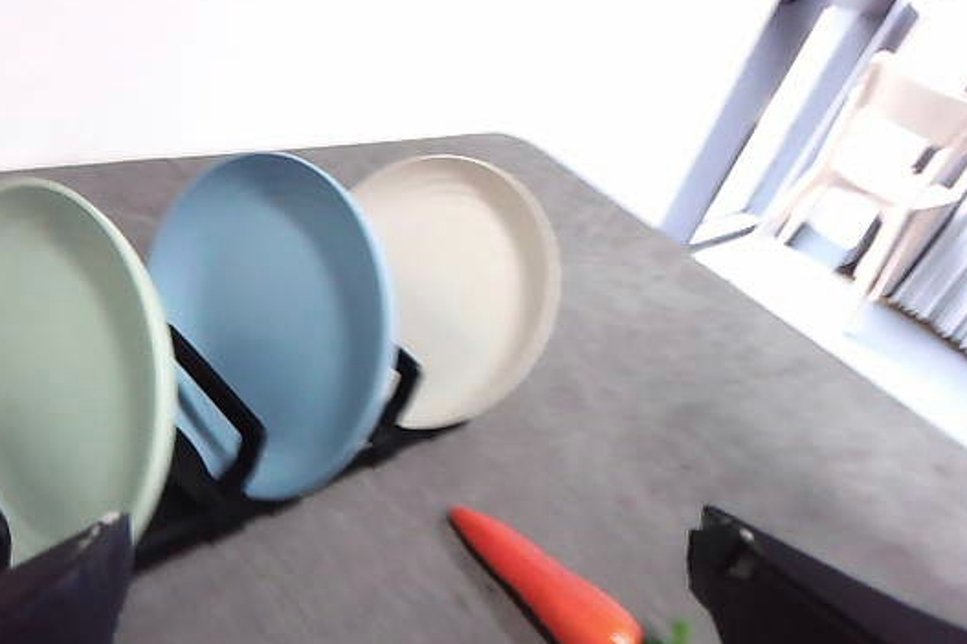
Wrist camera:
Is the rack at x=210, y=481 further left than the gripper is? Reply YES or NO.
YES
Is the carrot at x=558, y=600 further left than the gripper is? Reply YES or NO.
NO
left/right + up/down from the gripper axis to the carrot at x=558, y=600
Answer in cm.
right by 9 cm and down by 24 cm
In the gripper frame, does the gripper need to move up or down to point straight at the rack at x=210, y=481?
down
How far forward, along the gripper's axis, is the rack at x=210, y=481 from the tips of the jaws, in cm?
33 cm
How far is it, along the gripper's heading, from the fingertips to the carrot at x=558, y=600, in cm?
32 cm
